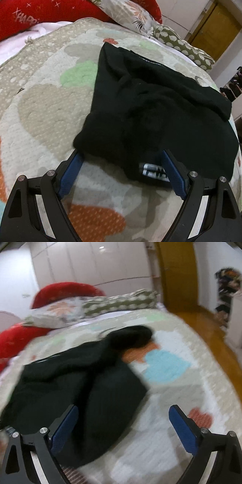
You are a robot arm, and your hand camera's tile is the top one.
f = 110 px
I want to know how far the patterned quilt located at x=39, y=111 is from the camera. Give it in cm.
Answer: Approximately 12.0 centimeters.
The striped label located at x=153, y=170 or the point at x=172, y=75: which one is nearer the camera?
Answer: It looks like the striped label located at x=153, y=170 is nearer.
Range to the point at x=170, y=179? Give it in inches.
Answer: Close to 3.3 inches.
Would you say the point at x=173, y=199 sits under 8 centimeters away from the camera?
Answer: no
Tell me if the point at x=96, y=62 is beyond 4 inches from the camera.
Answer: yes
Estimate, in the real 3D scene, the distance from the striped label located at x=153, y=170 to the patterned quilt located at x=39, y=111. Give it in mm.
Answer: Estimated: 152 millimeters.
